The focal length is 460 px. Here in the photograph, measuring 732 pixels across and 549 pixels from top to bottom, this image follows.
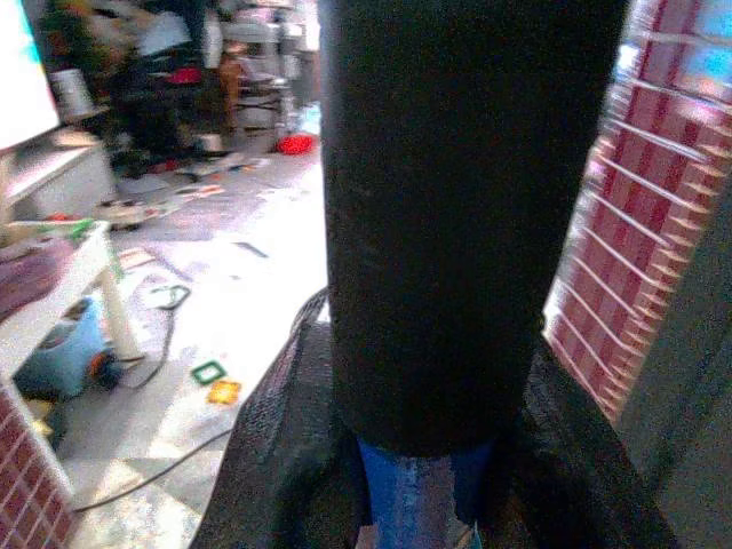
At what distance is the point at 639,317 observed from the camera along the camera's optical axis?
54.7 cm

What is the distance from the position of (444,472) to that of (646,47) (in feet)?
2.022

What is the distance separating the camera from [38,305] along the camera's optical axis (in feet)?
2.795

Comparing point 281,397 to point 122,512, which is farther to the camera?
point 122,512

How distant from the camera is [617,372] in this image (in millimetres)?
593

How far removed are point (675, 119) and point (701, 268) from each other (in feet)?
0.512

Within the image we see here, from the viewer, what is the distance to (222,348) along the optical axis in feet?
4.289

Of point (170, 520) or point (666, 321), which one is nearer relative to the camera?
point (666, 321)

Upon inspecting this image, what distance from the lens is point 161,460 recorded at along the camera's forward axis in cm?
100.3

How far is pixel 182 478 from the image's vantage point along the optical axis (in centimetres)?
96.8

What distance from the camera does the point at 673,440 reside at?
0.609 metres

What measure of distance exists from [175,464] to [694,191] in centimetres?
103.3

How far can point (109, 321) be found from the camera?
3.796 ft

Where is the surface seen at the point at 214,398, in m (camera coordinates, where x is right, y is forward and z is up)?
(-0.377, 1.150, -0.317)

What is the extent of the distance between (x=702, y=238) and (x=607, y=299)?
0.532ft

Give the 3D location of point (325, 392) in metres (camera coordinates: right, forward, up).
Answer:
(-0.006, 0.064, -0.017)

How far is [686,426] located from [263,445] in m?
0.698

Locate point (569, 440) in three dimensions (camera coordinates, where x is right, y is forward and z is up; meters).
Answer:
(0.026, 0.061, -0.022)

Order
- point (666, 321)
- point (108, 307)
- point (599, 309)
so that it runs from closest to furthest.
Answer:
point (666, 321), point (599, 309), point (108, 307)

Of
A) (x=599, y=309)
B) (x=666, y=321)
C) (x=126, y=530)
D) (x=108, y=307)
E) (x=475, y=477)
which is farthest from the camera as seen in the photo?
(x=108, y=307)

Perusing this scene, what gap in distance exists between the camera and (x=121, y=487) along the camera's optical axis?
3.112ft

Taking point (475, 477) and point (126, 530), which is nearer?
point (475, 477)

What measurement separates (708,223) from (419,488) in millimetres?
514
